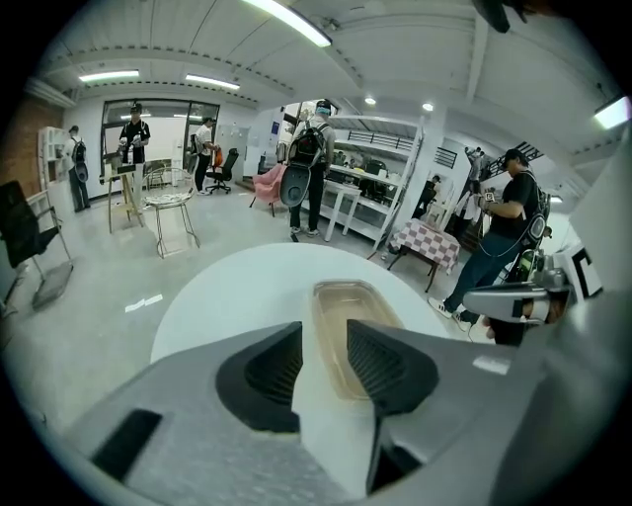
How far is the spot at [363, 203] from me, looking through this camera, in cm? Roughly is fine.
About 220 cm from the camera.

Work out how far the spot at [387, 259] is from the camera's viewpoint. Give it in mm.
Close to 2005 mm.

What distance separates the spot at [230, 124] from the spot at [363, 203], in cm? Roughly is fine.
roughly 428 cm

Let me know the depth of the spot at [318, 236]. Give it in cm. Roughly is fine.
Approximately 212 cm.

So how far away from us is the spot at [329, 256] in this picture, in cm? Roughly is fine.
It's roughly 40 cm from the lens.

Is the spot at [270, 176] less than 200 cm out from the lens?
no

